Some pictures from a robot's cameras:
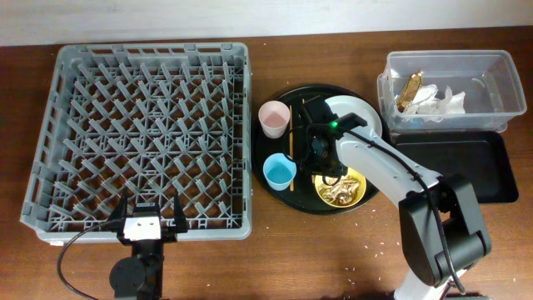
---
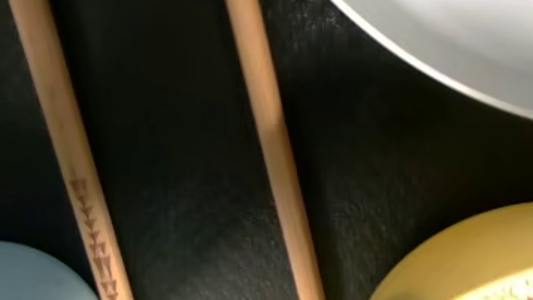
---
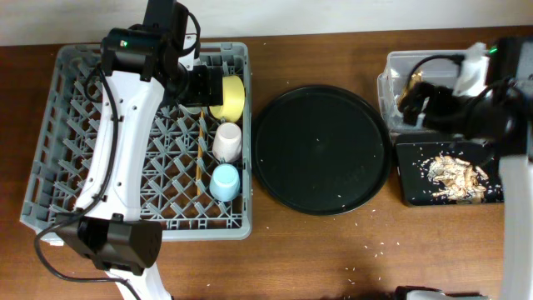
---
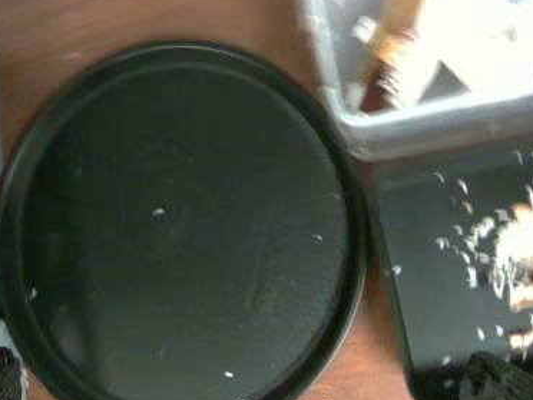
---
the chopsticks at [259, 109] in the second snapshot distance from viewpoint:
116 mm
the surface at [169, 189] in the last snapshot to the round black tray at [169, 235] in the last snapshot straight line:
43 mm
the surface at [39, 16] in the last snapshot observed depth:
489 mm
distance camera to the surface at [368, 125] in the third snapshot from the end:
115 mm
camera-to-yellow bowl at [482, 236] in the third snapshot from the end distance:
99 mm
